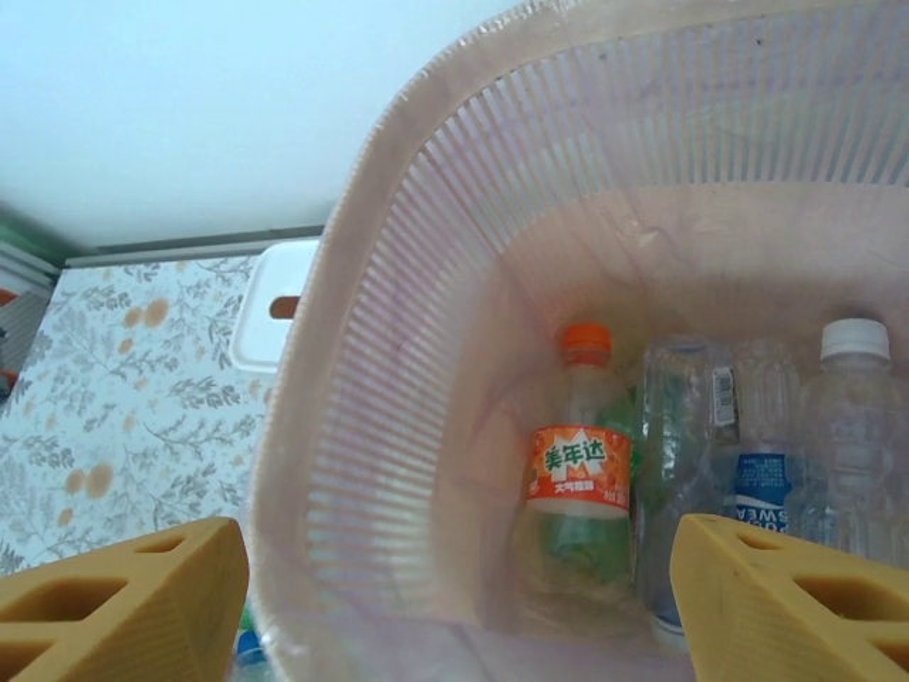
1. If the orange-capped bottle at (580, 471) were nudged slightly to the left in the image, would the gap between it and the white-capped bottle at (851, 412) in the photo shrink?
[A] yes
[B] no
[B] no
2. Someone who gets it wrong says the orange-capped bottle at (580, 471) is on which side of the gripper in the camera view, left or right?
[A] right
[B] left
[B] left
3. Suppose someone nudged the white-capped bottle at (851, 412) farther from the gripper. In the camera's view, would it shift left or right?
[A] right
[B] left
[A] right
